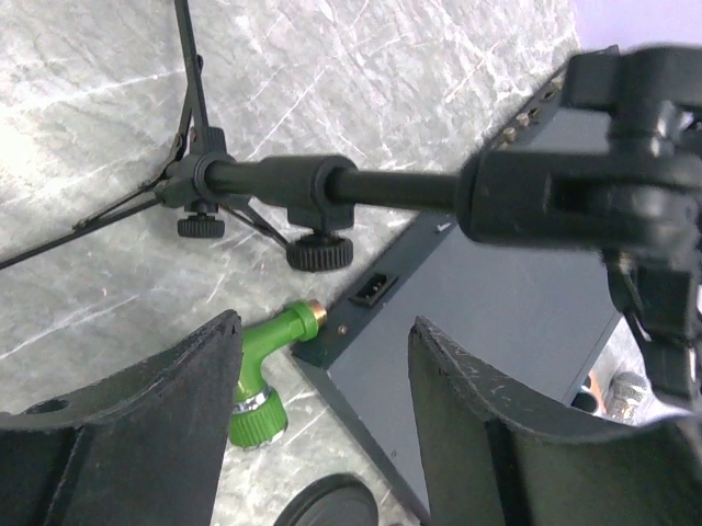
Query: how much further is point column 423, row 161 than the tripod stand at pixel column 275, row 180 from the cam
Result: about 9.3 in
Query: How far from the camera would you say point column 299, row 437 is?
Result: about 14.0 in
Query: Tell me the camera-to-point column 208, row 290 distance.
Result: about 11.4 in
